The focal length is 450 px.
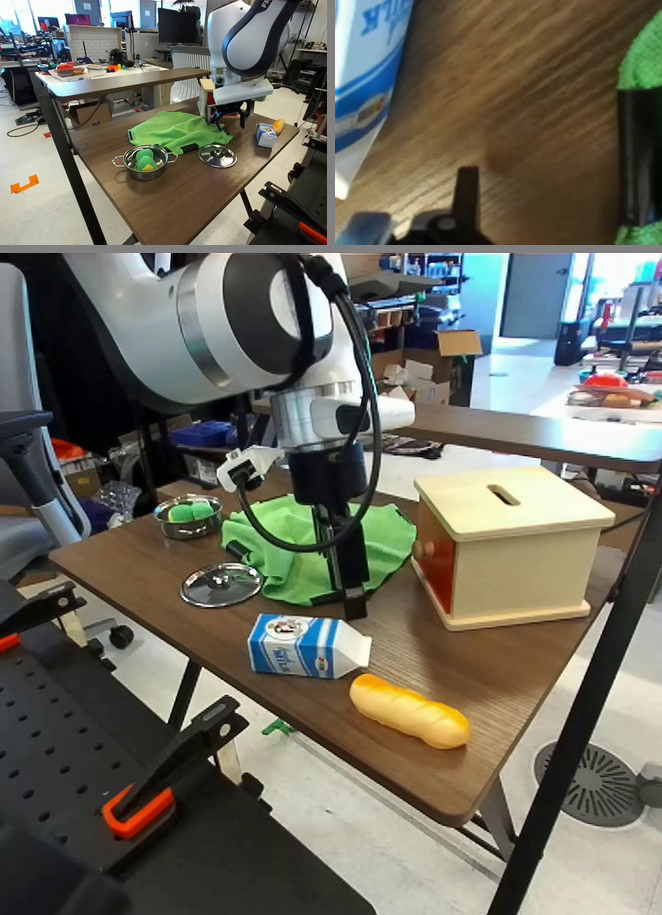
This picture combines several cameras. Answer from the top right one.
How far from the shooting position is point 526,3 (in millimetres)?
152

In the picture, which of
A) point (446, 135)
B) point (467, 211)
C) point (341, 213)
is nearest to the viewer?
point (467, 211)

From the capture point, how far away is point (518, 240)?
7.37 inches

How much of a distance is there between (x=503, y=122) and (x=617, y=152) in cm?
4.3

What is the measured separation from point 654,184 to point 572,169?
1.24 inches

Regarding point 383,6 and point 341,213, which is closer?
point 383,6

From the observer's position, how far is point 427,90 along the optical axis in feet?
0.567

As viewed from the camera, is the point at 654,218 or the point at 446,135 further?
the point at 446,135

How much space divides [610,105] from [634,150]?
19 millimetres

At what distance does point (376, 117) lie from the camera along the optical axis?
164 millimetres

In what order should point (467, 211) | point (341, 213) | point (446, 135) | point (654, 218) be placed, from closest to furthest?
point (467, 211)
point (654, 218)
point (446, 135)
point (341, 213)

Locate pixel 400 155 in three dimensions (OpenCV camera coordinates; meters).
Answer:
(-0.040, 0.014, 0.187)

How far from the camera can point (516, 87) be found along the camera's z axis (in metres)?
0.163

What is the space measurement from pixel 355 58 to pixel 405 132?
0.054 m

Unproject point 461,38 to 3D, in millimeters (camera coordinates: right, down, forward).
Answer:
(-13, -30, 162)

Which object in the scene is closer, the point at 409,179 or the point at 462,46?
the point at 462,46

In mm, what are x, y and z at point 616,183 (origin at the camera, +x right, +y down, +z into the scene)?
(44, 23, 167)

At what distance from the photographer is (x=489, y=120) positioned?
6.72 inches

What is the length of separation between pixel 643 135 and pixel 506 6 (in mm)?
62

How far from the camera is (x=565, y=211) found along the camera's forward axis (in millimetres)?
176

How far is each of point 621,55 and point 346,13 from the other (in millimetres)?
85

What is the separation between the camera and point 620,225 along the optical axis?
172mm

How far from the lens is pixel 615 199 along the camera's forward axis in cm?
16.9
